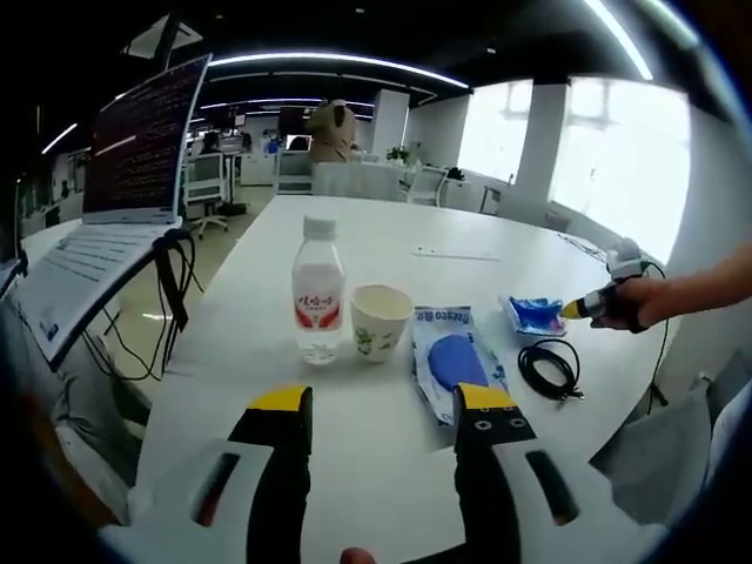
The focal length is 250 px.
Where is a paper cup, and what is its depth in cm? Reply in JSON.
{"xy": [381, 321], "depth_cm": 25.9}
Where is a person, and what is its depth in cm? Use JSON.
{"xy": [331, 132], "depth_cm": 198.4}
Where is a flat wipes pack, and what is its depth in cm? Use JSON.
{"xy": [454, 364], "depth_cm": 30.2}
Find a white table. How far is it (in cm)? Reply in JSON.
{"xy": [353, 470], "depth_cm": 17.8}
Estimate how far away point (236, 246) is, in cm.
53.2
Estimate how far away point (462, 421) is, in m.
0.081
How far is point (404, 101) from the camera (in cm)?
502.9
